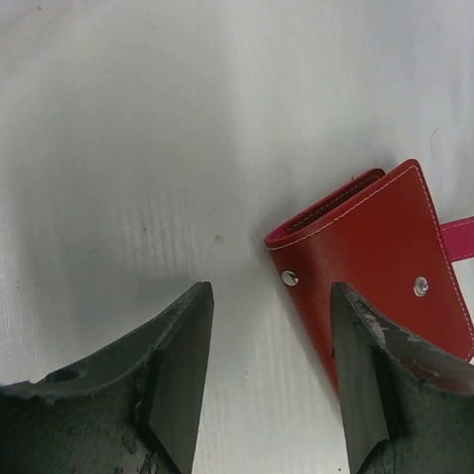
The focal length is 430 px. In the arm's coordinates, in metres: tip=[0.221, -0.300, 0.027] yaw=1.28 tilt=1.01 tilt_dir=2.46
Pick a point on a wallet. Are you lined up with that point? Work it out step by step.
Wallet: pixel (366, 239)
Where the gripper would land if it went straight down: (245, 287)
Offset right in the image ≈ 0.044 m
Offset up in the image ≈ 0.018 m
Image right, in the arm's axes = (cos(yaw), sin(yaw)) = (cos(1.28), sin(1.28)) = (0.287, 0.958)
Image up, in the arm's axes = (-sin(yaw), cos(yaw)) = (-0.958, 0.287)
Move = offset right · image right + offset up · image up = 0.044 · (0.287, 0.958) + 0.018 · (-0.958, 0.287) = (-0.005, 0.047) m
Target = tip + move = (0.221, -0.300) + (-0.005, 0.047) = (0.216, -0.253) m
Distance to move = √((-0.005)² + 0.047²) = 0.047 m
Lined up (within 0.02 m)? 0.047 ≥ 0.02, so no
